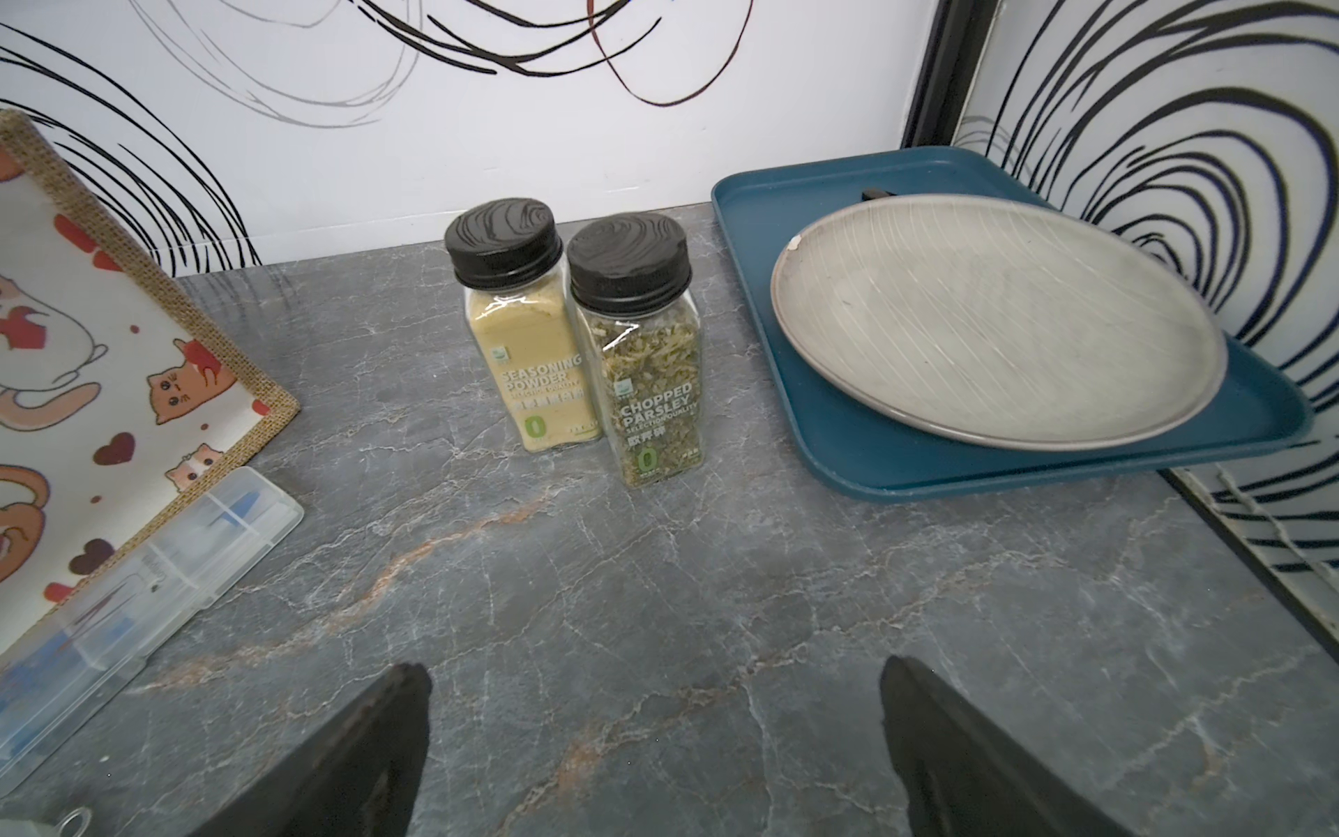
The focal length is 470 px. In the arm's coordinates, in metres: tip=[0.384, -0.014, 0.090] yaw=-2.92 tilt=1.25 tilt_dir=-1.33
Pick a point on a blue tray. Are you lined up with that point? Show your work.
Blue tray: at (881, 460)
Spot straight below the gripper: (672, 773)
Offset right in the picture ≈ 0.096 m
Offset up in the picture ≈ 0.106 m
Picture right, in the arm's axes = (cos(yaw), sin(yaw)) = (cos(-2.92), sin(-2.92)) = (-0.976, -0.220)
Picture up, in the arm's axes = (-sin(yaw), cos(yaw)) = (0.220, -0.976)
Move = offset right · picture right + offset up · picture up = 0.096 · (-0.976, -0.220) + 0.106 · (0.220, -0.976) = (-0.070, -0.125) m
Goal = tip + move = (0.384, -0.014) + (-0.070, -0.125) = (0.314, -0.139) m
Distance to move = √((-0.070)² + (-0.125)²) = 0.143 m
Lined up (within 0.02 m)? 0.143 ≥ 0.02, so no
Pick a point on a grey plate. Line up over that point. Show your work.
Grey plate: at (978, 315)
Spot straight below the gripper: (672, 773)
Offset right in the picture ≈ 0.173 m
Offset up in the picture ≈ 0.189 m
Picture right, in the arm's axes = (cos(yaw), sin(yaw)) = (cos(-2.92), sin(-2.92)) = (-0.976, -0.220)
Picture up, in the arm's axes = (-sin(yaw), cos(yaw)) = (0.220, -0.976)
Move = offset right · picture right + offset up · picture up = 0.173 · (-0.976, -0.220) + 0.189 · (0.220, -0.976) = (-0.127, -0.223) m
Goal = tip + move = (0.384, -0.014) + (-0.127, -0.223) = (0.257, -0.237) m
Distance to move = √((-0.127)² + (-0.223)²) = 0.257 m
Lined up before the move (within 0.02 m)? 0.257 ≥ 0.02, so no
